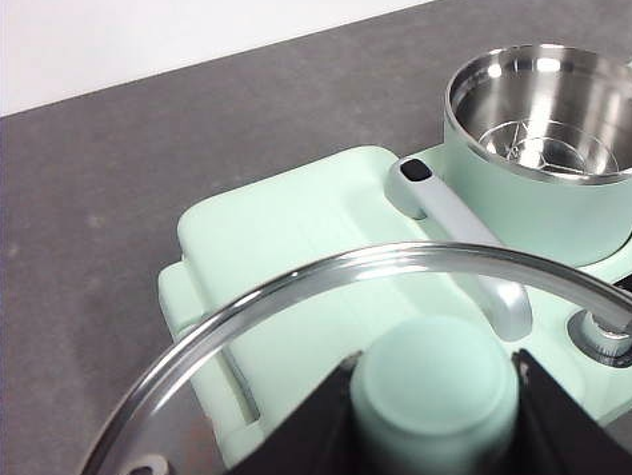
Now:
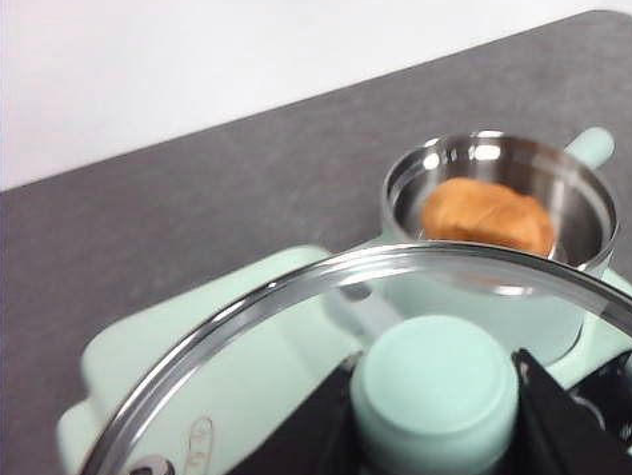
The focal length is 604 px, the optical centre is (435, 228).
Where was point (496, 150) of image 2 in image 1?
[557, 62]
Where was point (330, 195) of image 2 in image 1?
[392, 109]
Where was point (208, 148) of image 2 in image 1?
[279, 61]
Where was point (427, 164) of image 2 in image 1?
[491, 72]
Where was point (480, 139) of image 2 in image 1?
[542, 51]
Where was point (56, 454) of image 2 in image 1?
[149, 315]
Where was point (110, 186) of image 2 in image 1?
[189, 91]
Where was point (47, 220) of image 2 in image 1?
[134, 119]
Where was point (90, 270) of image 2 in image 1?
[174, 164]
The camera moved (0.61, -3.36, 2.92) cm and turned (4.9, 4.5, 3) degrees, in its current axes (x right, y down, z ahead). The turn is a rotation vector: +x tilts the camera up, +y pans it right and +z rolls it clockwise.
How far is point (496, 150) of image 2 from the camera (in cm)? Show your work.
In image 1: (557, 62)
Lens distortion: small
Without the rotation = (557, 62) rotated by (-4.9, -4.5, -3) degrees = (499, 113)
Parallax in y = 113 - 150 = -37 px
Pixels from centre = 113 - 228 = -115 px
Depth = (focal length * move down - pixels from centre * move ahead) / parallax = (604 * (-3.36) - (-115) * 2.92) / (-37) = (-2029.44 - (-335.8)) / (-37) = -1693.64 / (-37) = 45.8 cm
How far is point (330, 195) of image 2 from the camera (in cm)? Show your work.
In image 1: (392, 109)
Lens distortion: small
Without the rotation = (392, 109) rotated by (-4.9, -4.5, -3) degrees = (340, 165)
Parallax in y = 165 - 195 = -30 px
Pixels from centre = 165 - 228 = -63 px
Depth = (focal length * move down - pixels from centre * move ahead) / parallax = (604 * (-3.36) - (-63) * 2.92) / (-30) = (-2029.44 - (-183.96)) / (-30) = -1845.48 / (-30) = 61.5 cm
